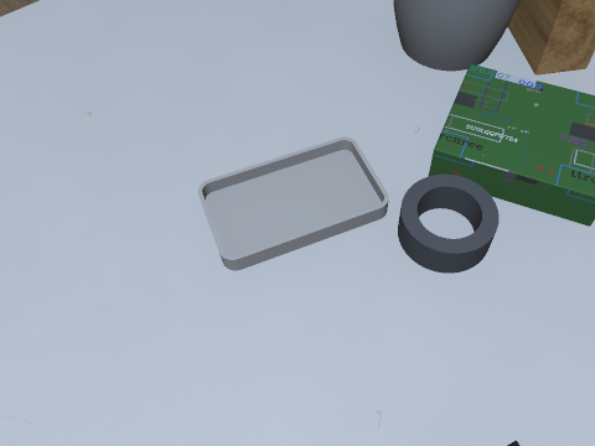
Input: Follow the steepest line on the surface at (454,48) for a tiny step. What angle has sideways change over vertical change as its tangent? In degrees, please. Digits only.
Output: 12
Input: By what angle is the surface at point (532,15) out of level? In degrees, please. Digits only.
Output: 90
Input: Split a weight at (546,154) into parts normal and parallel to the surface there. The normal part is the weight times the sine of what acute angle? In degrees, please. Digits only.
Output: 90
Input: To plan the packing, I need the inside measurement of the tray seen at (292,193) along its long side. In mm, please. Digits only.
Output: 87
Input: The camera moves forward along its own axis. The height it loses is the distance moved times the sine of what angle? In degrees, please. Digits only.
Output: 55
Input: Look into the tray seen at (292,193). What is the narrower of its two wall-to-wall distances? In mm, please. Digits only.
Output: 49
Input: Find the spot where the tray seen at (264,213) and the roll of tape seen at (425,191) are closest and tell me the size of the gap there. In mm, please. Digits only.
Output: 8
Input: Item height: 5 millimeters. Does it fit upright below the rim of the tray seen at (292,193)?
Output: Yes.
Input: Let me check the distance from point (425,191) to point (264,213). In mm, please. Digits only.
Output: 85
